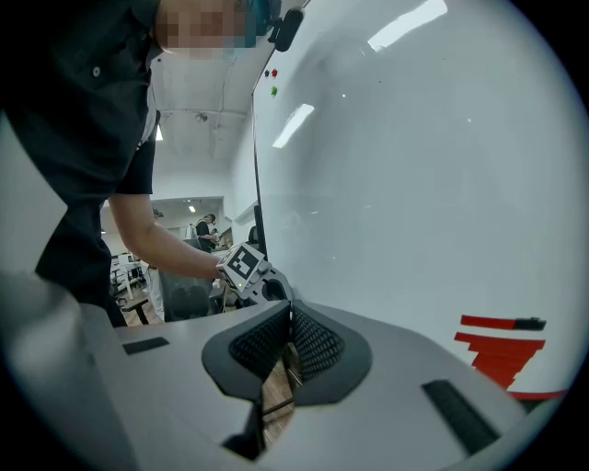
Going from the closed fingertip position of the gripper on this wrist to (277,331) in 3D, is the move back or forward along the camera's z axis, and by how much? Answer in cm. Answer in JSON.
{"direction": "back", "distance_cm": 2.3}

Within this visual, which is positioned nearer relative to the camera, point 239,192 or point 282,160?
point 282,160

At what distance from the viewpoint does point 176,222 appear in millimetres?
2940

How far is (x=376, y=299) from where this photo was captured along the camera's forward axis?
159mm

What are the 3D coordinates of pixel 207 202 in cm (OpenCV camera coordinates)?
(-234.2, -86.5, 337.4)

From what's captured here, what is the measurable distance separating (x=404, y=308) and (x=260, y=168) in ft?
1.659

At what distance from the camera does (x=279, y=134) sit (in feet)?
1.047

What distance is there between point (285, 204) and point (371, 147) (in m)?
0.228

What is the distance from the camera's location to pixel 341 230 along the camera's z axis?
201 mm

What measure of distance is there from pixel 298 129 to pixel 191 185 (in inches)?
133.70

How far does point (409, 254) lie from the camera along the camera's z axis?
0.122m

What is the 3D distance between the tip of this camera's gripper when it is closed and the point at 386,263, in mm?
125

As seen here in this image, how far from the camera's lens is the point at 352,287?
19.3 centimetres

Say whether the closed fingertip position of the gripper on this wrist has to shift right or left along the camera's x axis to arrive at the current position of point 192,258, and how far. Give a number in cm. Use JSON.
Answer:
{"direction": "left", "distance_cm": 23.7}

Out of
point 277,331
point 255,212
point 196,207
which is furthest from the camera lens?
point 196,207

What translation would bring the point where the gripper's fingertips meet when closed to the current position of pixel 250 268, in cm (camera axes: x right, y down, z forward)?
(-8.3, 1.7, 17.1)

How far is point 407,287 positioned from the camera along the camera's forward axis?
12.5cm

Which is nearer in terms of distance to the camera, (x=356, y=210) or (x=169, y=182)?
(x=356, y=210)

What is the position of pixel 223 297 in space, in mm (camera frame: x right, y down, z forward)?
(-463, 412, 808)

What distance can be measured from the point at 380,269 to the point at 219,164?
12.419ft

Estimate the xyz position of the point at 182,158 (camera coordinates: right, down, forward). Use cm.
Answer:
(-252.4, -172.8, 242.4)

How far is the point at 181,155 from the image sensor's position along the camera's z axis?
7.882 ft

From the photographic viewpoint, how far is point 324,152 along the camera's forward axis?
0.675 feet

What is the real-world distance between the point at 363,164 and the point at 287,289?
305 mm

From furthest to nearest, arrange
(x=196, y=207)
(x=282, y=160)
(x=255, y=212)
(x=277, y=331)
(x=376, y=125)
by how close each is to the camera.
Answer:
(x=196, y=207) > (x=255, y=212) > (x=282, y=160) > (x=376, y=125) > (x=277, y=331)

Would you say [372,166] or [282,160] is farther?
[282,160]

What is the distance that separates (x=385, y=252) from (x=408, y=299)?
0.062 metres
